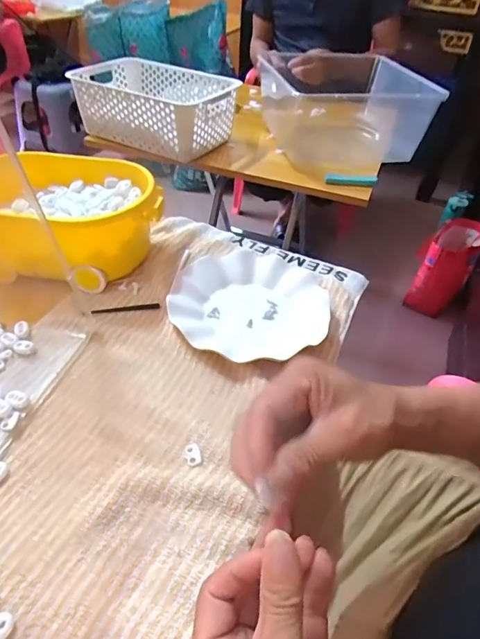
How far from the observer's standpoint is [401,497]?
0.395 meters

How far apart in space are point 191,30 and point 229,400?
154.5 cm

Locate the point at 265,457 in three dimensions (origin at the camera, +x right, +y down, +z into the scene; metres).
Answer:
(0.016, 0.085, 0.260)

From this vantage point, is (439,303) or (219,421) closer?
(219,421)

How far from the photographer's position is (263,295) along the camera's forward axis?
1.747 ft

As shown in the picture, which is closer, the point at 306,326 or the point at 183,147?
the point at 306,326

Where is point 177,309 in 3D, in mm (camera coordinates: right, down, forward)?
(-71, -11, 478)

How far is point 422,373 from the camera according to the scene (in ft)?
4.973

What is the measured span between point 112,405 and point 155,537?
132mm

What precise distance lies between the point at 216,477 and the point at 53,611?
0.141 meters

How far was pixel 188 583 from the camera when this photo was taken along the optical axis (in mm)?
297

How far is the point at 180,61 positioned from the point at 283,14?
460mm

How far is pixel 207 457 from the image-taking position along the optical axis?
36.8 cm

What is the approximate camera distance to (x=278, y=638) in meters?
0.200

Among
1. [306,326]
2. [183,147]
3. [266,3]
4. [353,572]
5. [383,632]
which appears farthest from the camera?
[266,3]

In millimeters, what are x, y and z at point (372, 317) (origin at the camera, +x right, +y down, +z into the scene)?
(473, -9, 1505)

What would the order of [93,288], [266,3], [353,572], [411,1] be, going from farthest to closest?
1. [411,1]
2. [266,3]
3. [93,288]
4. [353,572]

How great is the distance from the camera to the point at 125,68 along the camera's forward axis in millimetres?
939

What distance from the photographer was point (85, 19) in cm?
150.5

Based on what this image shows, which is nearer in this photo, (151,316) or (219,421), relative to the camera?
(219,421)

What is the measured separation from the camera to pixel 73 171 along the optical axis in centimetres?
58.9

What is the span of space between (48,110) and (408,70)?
5.537ft

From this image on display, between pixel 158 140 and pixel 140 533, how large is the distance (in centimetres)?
71.9
